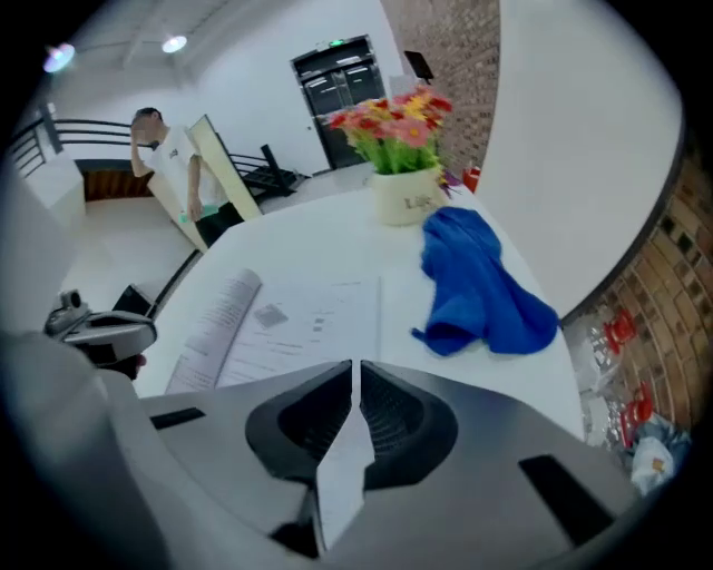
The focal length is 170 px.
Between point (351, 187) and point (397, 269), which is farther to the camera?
point (351, 187)

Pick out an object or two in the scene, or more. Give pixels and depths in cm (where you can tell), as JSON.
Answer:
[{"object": "white pot", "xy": [407, 202], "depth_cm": 22.9}, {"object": "white page", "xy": [340, 469]}]

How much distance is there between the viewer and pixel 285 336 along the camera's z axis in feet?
0.567

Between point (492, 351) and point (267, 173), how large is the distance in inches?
205.84

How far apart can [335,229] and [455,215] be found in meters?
0.196

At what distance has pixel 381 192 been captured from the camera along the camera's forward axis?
236 millimetres

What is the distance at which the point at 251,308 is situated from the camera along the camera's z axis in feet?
0.718

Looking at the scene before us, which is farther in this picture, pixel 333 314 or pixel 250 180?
pixel 250 180

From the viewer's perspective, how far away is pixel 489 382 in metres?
0.100

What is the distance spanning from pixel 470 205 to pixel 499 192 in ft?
2.692

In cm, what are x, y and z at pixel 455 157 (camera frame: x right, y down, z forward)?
(126.4, -160.0, 167.2)

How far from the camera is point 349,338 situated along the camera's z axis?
154 millimetres

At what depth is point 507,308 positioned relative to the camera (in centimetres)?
11.3

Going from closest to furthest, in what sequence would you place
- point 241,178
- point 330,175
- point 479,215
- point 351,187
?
1. point 479,215
2. point 241,178
3. point 351,187
4. point 330,175

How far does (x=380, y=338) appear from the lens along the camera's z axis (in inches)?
5.75

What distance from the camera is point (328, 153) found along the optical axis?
13.308 feet

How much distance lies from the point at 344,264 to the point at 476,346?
6.95 inches

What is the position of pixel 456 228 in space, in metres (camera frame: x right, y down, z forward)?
(0.109, -0.058, 0.163)
